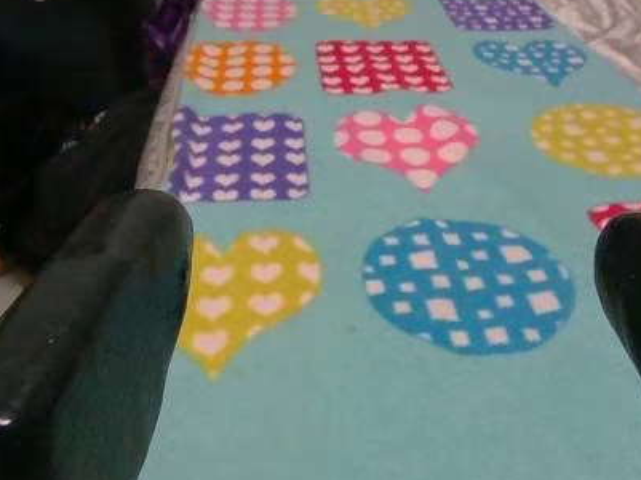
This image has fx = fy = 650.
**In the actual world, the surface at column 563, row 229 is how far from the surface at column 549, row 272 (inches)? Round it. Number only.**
2

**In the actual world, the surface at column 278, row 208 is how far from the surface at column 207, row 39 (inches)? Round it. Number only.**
14

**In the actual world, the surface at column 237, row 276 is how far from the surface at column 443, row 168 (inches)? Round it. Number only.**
8

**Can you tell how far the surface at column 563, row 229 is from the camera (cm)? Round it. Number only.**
46

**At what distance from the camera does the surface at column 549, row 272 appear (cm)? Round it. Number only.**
42

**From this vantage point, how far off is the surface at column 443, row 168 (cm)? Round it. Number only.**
53

